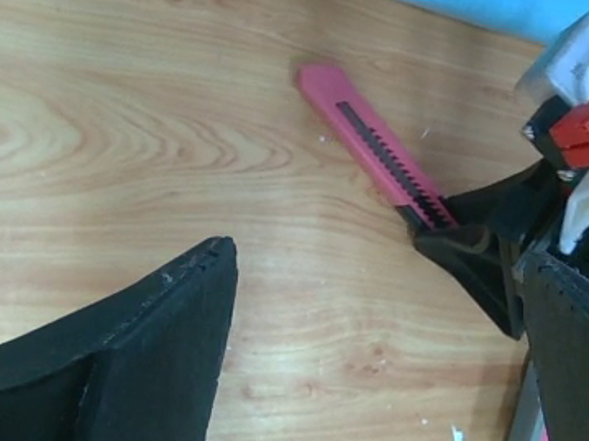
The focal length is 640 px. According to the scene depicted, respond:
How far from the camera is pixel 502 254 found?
0.258 meters

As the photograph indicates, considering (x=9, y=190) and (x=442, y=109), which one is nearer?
(x=9, y=190)

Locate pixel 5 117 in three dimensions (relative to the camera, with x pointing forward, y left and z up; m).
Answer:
(0.296, 0.126, 0.046)

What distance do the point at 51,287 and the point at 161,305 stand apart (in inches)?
8.77

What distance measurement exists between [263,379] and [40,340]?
0.268 metres

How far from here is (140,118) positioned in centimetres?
31.4

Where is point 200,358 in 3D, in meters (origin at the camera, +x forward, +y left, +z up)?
(0.129, 0.018, -0.026)

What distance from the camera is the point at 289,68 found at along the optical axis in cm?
33.5

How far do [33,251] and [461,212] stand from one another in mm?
215

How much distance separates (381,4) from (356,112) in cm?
6.6

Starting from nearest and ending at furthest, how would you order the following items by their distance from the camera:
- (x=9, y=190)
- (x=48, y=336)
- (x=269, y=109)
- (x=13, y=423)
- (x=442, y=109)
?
(x=13, y=423)
(x=48, y=336)
(x=9, y=190)
(x=269, y=109)
(x=442, y=109)

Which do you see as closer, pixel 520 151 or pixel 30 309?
pixel 30 309

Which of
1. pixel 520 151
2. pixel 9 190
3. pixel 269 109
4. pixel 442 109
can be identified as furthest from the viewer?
pixel 520 151

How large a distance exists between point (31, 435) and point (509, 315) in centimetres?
27.2

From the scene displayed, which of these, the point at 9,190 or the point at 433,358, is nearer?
the point at 9,190

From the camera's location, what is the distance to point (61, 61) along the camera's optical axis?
11.80 inches

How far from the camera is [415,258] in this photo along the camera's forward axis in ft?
1.233

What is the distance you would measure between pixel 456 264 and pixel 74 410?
0.279 meters

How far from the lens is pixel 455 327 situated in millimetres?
392

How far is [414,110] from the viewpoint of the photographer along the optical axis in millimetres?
364

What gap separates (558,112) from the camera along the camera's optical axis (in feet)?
0.669

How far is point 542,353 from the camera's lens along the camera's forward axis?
124mm

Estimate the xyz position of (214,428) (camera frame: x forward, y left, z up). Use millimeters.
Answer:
(347, 40, -107)
